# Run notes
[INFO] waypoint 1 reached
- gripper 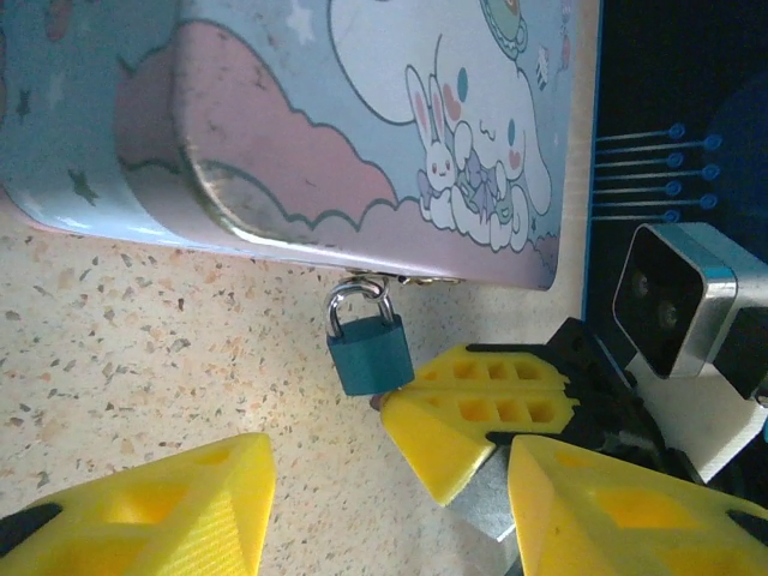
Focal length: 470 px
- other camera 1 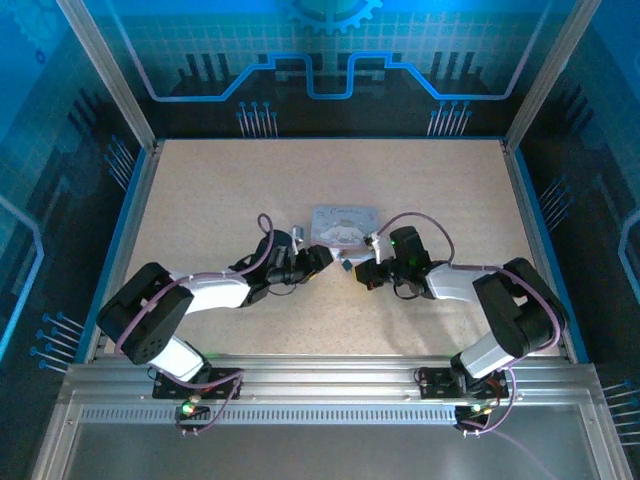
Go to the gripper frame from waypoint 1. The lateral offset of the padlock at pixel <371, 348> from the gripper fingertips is 6mm to the left.
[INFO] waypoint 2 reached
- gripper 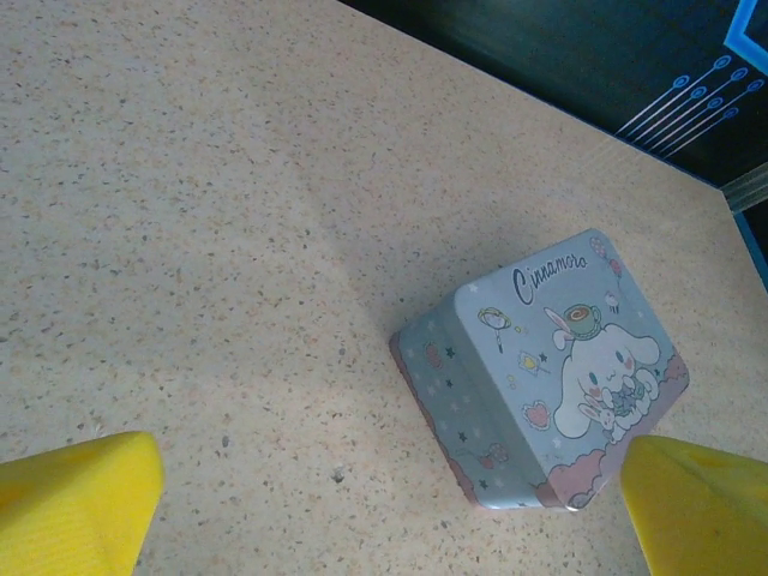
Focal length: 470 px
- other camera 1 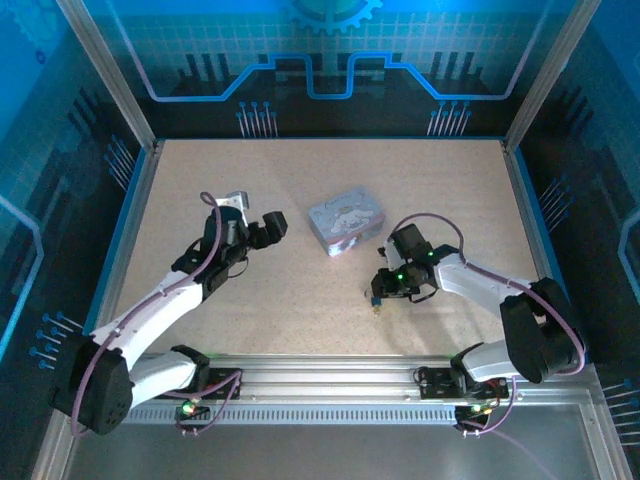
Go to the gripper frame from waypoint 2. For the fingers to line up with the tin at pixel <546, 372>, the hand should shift 87mm to the right.
